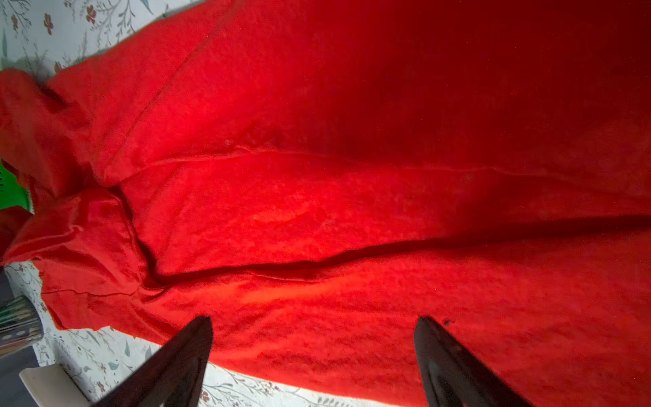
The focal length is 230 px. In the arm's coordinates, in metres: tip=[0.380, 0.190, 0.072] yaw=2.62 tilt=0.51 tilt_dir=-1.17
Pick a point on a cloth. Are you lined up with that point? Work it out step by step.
Cloth: pixel (308, 171)
Going straight down, the gripper lands at: (347, 271)
Offset right in the image ≈ -0.026 m
Offset up in the image ≈ 0.058 m
Image right, in the arm's axes = (cos(yaw), sin(yaw)) = (cos(2.62), sin(2.62)) = (-0.867, 0.498)
Image up, in the arm's axes = (-sin(yaw), cos(yaw)) = (-0.498, -0.867)
Move = offset right × image right + offset up × image up = -0.026 × (-0.867, 0.498) + 0.058 × (-0.498, -0.867) = (-0.006, -0.063) m
Target = tip + move = (0.380, 0.190) + (-0.006, -0.063) = (0.374, 0.127) m
Distance to move = √((-0.006)² + (-0.063)²) = 0.063 m
Lined up (within 0.02 m)? 0.063 ≥ 0.02, so no
